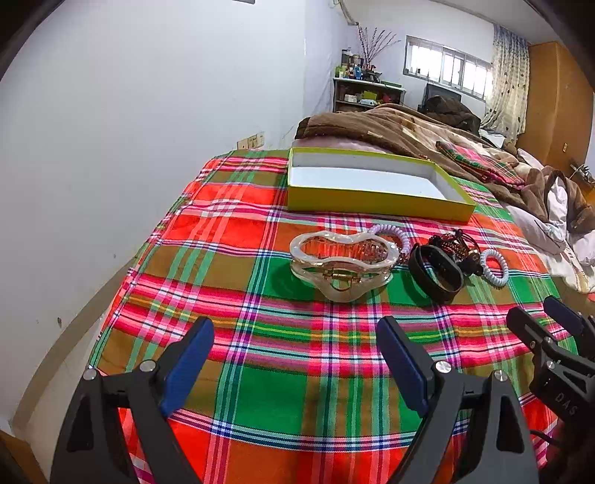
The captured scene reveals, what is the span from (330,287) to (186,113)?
3.259ft

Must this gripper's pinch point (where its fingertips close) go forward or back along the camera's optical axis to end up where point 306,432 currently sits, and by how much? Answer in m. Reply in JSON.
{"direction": "back", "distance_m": 0.020}

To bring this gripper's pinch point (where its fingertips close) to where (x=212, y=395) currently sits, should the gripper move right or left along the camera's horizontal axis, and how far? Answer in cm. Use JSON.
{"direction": "left", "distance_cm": 5.4}

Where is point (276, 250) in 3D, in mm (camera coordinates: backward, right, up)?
(-227, -18, 6)

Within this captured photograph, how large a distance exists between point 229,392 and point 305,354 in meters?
0.059

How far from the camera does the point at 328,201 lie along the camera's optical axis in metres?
0.265

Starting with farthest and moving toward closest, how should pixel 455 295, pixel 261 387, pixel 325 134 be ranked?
pixel 325 134 > pixel 455 295 > pixel 261 387

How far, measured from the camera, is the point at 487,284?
0.632ft

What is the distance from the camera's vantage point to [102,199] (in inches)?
23.09

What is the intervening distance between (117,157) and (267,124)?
0.989m

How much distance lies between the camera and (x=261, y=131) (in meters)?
1.275

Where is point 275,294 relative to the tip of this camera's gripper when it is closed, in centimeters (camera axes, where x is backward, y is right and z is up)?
(-6.0, -1.5, 0.3)

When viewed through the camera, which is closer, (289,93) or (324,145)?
(324,145)

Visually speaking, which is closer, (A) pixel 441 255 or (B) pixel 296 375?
(B) pixel 296 375

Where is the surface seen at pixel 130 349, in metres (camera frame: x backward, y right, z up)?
(-0.140, -0.133, -0.076)

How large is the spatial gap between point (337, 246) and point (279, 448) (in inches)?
6.26

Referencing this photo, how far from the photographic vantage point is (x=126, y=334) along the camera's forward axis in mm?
149

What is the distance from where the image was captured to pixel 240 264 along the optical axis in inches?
8.38

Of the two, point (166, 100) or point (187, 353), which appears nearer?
point (187, 353)

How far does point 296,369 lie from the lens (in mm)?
141

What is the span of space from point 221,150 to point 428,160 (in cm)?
96.2

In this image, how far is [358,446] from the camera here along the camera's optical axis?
0.329ft

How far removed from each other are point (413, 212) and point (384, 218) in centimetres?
4.6

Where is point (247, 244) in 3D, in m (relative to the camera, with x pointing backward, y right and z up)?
(-0.232, -0.048, 0.013)

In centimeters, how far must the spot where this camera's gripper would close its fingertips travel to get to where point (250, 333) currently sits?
5.0

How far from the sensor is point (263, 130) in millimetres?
1291

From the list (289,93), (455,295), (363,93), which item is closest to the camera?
(455,295)
